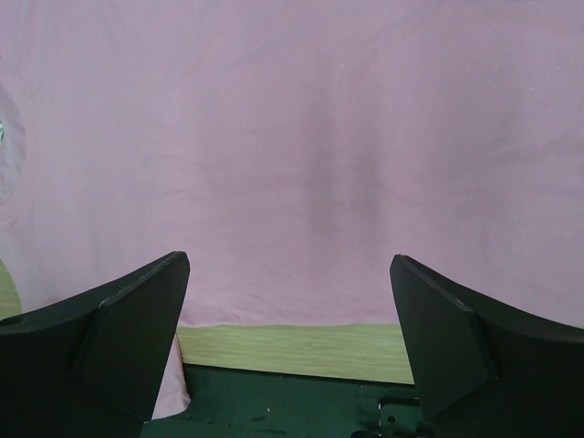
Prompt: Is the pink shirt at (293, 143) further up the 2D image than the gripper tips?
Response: yes

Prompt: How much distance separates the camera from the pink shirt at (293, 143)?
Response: roughly 31.0 cm

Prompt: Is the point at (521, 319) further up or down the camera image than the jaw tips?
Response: down

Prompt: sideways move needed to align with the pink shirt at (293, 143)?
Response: right: 0.2 cm

